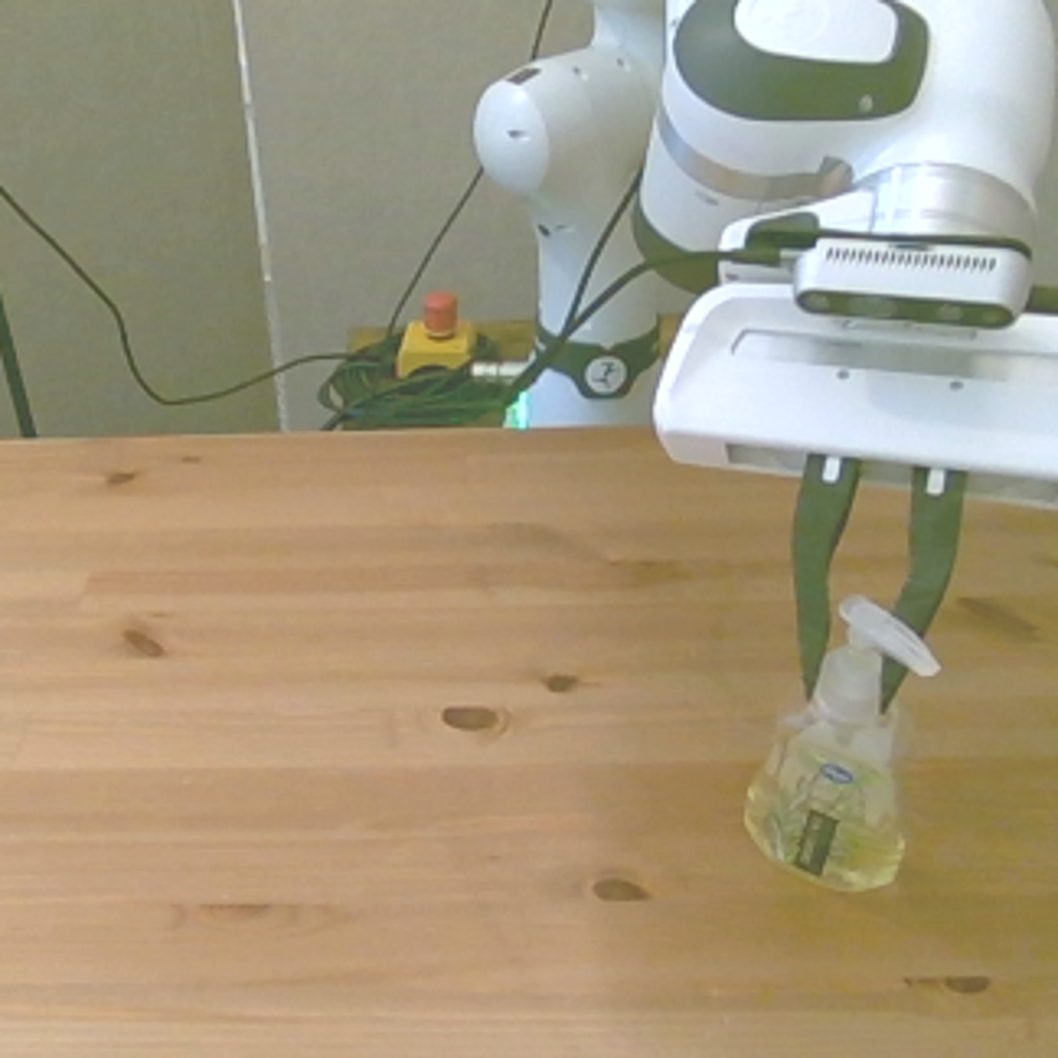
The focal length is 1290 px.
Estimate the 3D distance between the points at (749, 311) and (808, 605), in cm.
13.7
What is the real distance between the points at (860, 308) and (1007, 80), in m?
0.119
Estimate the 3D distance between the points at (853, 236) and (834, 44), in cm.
8.3
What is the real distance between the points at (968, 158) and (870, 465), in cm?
13.4
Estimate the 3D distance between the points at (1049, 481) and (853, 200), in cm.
14.3
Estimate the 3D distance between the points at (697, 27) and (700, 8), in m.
0.012
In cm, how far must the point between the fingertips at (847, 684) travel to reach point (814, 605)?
3.3
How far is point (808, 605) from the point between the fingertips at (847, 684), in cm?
3.4
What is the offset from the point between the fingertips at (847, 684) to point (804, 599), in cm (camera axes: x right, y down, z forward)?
-1.4, -3.3, 0.8
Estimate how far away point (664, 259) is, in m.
0.670
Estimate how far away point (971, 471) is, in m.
0.516
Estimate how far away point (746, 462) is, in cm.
57.3
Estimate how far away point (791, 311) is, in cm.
55.9
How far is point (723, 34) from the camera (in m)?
0.558
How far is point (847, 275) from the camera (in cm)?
55.1
